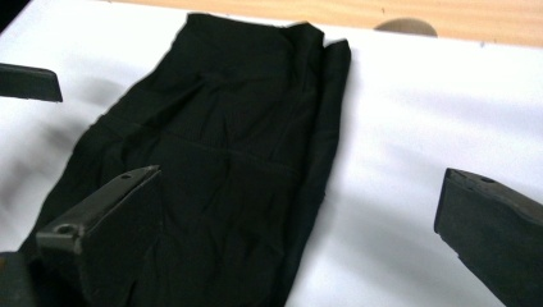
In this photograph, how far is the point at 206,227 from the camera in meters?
0.156

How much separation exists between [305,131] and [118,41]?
26.0 cm

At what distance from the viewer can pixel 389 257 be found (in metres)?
0.127

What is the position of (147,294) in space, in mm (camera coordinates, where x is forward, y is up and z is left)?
(154, -79, 69)

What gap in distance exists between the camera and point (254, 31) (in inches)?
8.28

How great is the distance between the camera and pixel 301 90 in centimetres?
16.8

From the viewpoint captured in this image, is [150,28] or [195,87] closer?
[195,87]

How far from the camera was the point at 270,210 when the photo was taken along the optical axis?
0.144 metres

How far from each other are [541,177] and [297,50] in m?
0.140

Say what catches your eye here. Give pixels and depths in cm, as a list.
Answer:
- garment (217, 159): 16.9 cm

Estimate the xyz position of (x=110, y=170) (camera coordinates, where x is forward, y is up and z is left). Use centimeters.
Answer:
(19.9, -1.2, 11.5)

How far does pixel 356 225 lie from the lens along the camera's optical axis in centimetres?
13.8

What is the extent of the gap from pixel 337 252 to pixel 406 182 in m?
0.049

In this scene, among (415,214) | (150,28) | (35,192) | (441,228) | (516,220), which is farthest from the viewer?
(150,28)

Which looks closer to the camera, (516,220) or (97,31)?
(516,220)

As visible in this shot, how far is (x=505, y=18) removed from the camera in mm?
187

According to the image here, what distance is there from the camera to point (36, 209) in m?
0.224

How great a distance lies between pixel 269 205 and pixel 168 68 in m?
0.157
